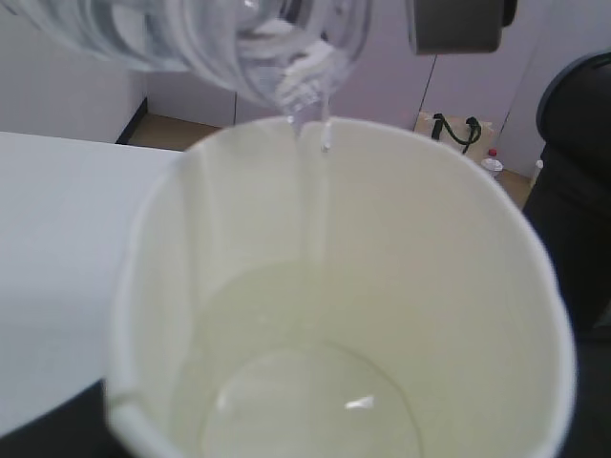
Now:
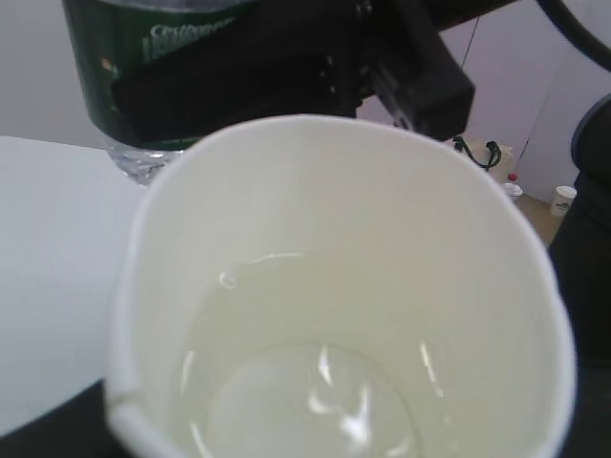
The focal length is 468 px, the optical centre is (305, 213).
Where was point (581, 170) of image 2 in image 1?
[548, 141]
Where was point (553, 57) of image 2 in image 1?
[530, 30]
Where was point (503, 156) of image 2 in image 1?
[483, 131]
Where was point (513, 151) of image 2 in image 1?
[492, 126]
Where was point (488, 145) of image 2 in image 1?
[468, 121]
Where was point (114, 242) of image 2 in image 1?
[71, 233]
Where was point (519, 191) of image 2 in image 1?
[500, 166]
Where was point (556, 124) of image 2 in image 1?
[534, 98]
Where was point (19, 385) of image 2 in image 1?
out of view
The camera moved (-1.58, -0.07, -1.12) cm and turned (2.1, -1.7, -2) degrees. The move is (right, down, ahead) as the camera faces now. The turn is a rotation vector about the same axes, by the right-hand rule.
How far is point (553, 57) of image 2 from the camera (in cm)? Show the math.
Same point in image 1: (530, 30)
Lens distortion: small
With the camera's turn undone = (530, 30) rotated by (-2.1, 1.7, 2) degrees = (550, 55)
Shift in x = 550 − 553 = -3 px, too small to triangulate
Estimated depth ≈ 191.7 cm
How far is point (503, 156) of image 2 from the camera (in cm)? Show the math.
Same point in image 1: (483, 131)
Lens distortion: small
With the camera's turn undone = (483, 131) rotated by (-2.1, 1.7, 2) degrees = (501, 154)
Shift in x = 501 − 503 = -2 px, too small to triangulate
Estimated depth ≈ 211.0 cm
